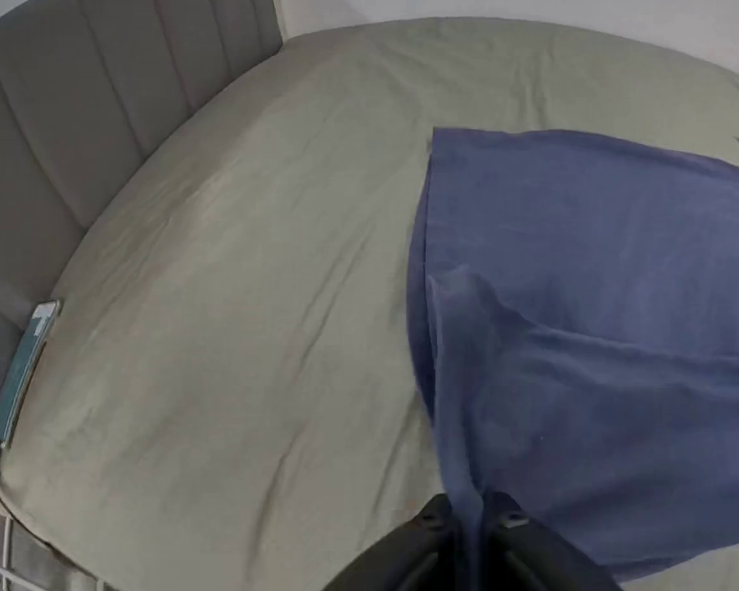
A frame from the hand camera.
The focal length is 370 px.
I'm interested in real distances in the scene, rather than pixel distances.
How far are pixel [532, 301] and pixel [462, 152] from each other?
0.191 m.
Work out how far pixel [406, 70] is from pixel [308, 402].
0.508 m.
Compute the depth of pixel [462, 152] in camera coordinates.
0.320 m.
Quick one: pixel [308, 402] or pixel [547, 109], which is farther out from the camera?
Pixel [547, 109].
